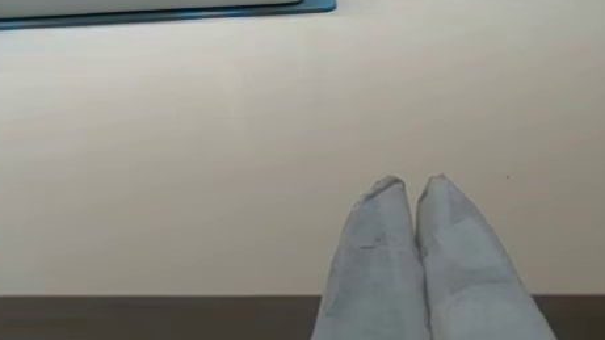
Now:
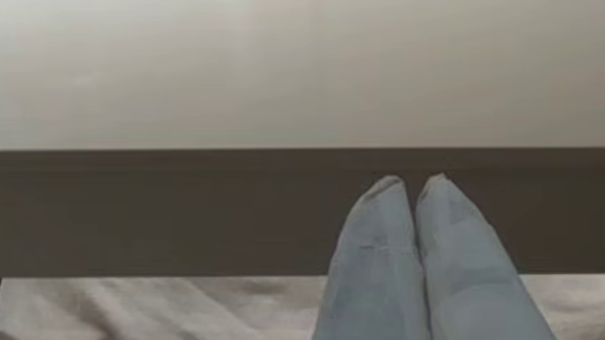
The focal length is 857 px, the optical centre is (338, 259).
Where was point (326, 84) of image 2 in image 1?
[324, 198]
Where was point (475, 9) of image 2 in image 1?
[501, 92]
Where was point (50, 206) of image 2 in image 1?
out of view
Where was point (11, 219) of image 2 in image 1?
out of view
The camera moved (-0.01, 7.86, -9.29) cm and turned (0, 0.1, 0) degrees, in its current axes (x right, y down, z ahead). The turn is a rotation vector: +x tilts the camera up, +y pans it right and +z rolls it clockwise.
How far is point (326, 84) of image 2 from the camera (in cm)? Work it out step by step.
In image 1: (324, 198)
Lens distortion: small
Without the rotation = (324, 198) rotated by (0, -0.1, 0) degrees = (323, 198)
Shift in y = 198 - 84 = 114 px
Pixels from centre = 198 - 259 = -61 px
Depth = (focal length * move down - pixels from centre * move ahead) / shift = (857 * 7.86 - (-61) * (-9.29)) / 114 = (6736.02 - 566.69) / 114 = 6169.33 / 114 = 54.1 cm
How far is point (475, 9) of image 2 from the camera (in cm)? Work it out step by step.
In image 1: (501, 92)
Lens distortion: small
Without the rotation = (501, 92) rotated by (0, -0.1, 0) degrees = (499, 92)
Shift in y = 92 - 9 = 83 px
Pixels from centre = 92 - 259 = -167 px
Depth = (focal length * move down - pixels from centre * move ahead) / shift = (857 * 7.86 - (-167) * (-9.29)) / 83 = (6736.02 - 1551.43) / 83 = 5184.59 / 83 = 62.5 cm
